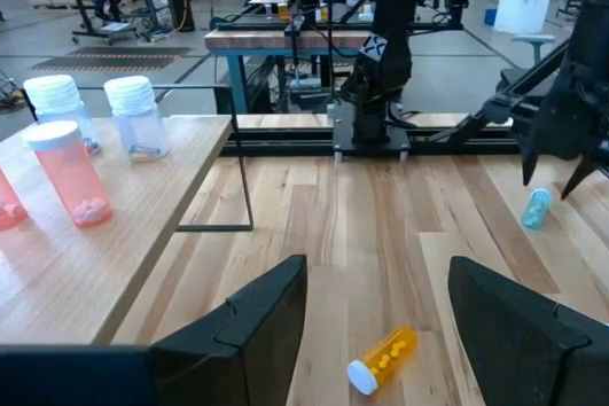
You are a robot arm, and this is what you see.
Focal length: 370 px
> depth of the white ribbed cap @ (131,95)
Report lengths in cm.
Approx. 28.7 cm
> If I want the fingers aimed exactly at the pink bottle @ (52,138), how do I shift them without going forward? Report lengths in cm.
Left: 18.0 cm, up: 2.2 cm
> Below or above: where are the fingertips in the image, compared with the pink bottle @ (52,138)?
Below
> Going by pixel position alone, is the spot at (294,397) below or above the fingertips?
Below
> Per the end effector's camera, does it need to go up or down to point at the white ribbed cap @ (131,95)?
Up
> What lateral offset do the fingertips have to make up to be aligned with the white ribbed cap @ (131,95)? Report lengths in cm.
Left: 18.2 cm
